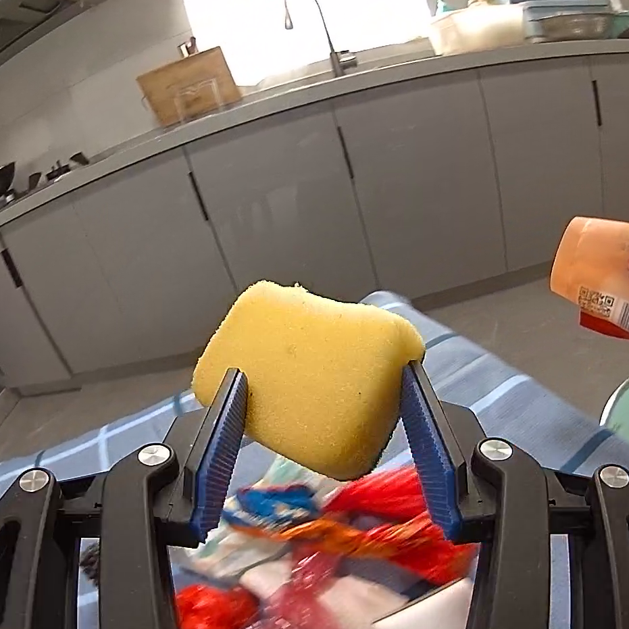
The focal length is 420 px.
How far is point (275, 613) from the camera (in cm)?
17.2
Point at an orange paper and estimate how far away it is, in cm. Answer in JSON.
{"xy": [607, 270], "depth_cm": 16.4}
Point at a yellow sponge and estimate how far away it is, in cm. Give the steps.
Pixel: (322, 365)
Edge pixels: (270, 448), (340, 303)
Size in the image = sqrt((340 - 270)**2 + (448 - 303)**2) = 161 px
Physical size ~ 4.7 cm
Distance from the camera = focal length * physical size / size in the image = 420 * 4.7 / 161 = 12.3 cm
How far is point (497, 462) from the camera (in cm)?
7.1
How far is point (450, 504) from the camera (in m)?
0.067
